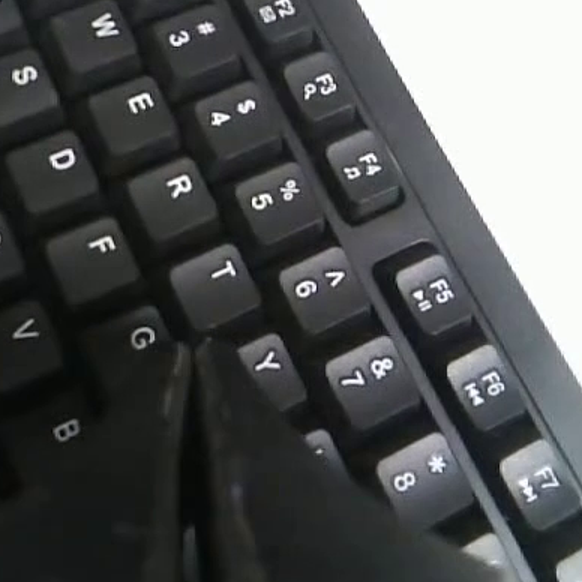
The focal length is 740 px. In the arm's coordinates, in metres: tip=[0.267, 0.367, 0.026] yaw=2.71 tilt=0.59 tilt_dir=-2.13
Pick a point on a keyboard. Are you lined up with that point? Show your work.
Keyboard: pixel (35, 140)
Spot straight below the gripper: (184, 431)
Gap right in the picture ~ -0.030 m
Gap up in the picture ~ 0.054 m
Picture right, in the arm's axes = (cos(yaw), sin(yaw)) = (cos(2.71), sin(2.71)) = (-0.908, 0.418)
Picture up, in the arm's axes = (-sin(yaw), cos(yaw)) = (-0.418, -0.908)
Move = gap right * picture right + gap up * picture up = -0.030 * (-0.908, 0.418) + 0.054 * (-0.418, -0.908) = (0.005, -0.062) m
Target = tip + move = (0.267, 0.367) + (0.005, -0.062) = (0.272, 0.305) m
Length of the move = sqrt(0.005**2 + (-0.062)**2) = 0.062 m
Lined up (within 0.02 m)? 0.062 >= 0.02, so no
